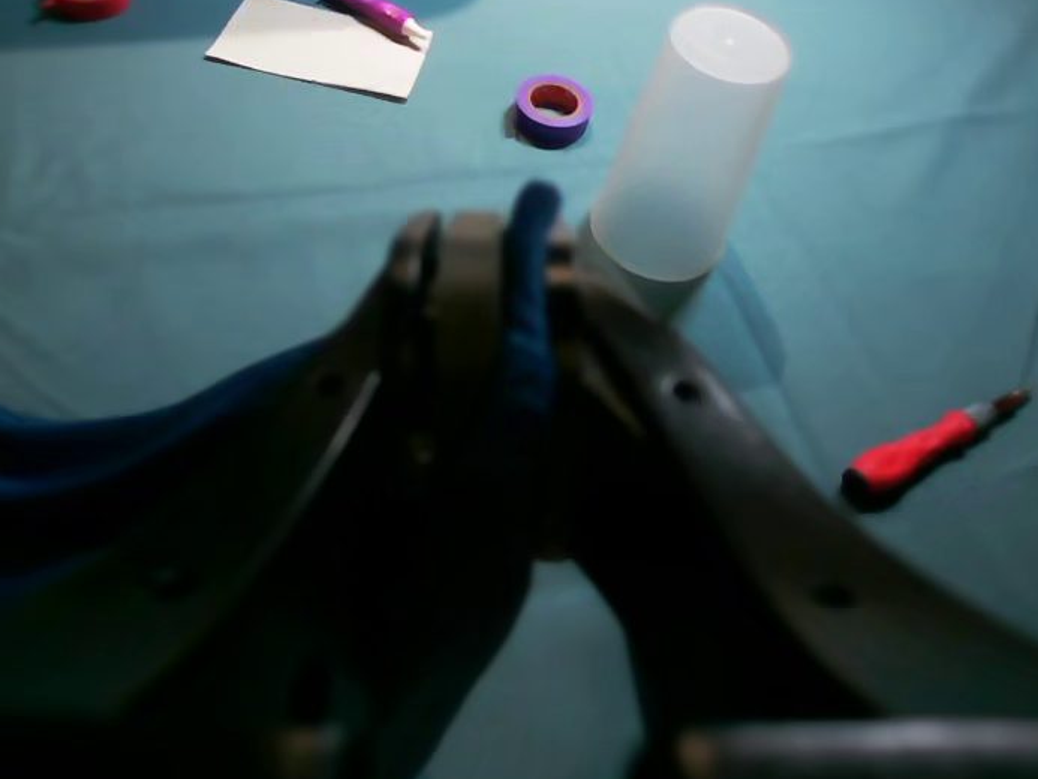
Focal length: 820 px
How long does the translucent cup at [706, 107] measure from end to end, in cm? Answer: 14.6 cm
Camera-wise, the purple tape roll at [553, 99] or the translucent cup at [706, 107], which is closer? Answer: The translucent cup
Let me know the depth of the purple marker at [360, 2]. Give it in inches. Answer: 22.4 in
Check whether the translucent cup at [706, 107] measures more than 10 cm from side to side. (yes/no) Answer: No
